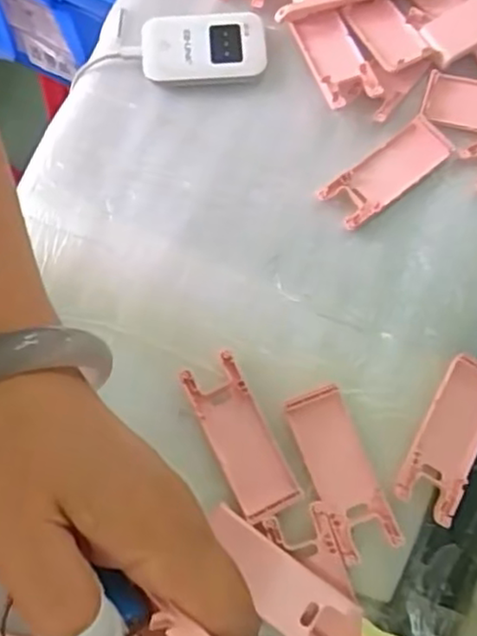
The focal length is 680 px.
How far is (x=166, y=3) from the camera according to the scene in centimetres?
53.7

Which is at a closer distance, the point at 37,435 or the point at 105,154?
the point at 37,435

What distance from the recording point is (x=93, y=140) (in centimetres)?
51.1

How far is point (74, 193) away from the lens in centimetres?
49.8

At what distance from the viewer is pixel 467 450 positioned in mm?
445

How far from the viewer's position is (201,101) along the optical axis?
1.725 ft

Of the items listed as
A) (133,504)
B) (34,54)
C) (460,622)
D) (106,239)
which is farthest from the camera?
(34,54)

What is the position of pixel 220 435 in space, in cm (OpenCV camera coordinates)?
(-1.2, 7.7, 45.8)

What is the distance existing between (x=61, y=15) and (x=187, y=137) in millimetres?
294

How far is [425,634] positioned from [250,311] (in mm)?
226

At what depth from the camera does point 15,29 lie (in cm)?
77.7

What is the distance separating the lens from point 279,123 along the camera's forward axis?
1.686ft

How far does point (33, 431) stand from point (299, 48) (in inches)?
16.25

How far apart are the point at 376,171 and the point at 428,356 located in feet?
0.467

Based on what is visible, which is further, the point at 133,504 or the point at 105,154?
the point at 105,154

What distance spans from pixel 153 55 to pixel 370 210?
205 millimetres

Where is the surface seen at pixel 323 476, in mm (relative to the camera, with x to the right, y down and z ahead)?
(54, 100, 444)

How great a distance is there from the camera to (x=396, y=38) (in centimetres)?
52.2

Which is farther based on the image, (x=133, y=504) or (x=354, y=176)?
(x=354, y=176)

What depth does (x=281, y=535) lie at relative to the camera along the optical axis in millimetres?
428

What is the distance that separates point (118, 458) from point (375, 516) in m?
0.252

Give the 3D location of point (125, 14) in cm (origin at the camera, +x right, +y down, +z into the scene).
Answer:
(-9.2, -24.6, 53.6)

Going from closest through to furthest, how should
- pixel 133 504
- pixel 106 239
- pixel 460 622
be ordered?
pixel 133 504, pixel 460 622, pixel 106 239
